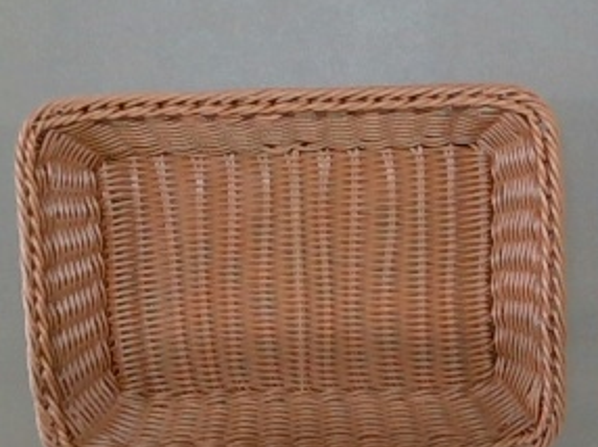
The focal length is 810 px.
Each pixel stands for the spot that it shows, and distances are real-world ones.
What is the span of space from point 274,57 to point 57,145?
156 millimetres

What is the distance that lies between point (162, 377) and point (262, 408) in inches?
3.02

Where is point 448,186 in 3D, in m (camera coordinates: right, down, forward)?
(0.104, -0.025, 0.559)

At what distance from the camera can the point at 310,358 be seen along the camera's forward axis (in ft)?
1.891

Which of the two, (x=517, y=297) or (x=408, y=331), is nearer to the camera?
(x=517, y=297)

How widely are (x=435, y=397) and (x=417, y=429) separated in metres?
0.036

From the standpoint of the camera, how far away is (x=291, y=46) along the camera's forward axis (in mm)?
560

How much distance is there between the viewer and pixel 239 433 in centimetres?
54.7

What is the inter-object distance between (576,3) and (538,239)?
0.169m

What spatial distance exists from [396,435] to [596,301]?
0.171 metres

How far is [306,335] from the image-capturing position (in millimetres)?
575

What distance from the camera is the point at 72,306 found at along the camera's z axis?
55.1cm

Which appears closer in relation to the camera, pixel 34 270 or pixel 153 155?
pixel 34 270

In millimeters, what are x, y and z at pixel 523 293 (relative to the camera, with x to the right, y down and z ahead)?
(149, 46, 529)

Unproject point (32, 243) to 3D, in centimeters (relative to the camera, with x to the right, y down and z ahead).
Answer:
(-16.8, 1.3, 52.1)

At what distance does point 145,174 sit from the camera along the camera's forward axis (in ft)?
1.874

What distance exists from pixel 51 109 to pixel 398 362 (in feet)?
0.943

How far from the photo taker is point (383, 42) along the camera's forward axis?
55.6 cm

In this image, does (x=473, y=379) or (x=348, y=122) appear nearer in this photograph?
(x=348, y=122)

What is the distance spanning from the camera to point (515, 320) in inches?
21.21

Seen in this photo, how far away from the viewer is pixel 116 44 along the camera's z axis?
568 mm
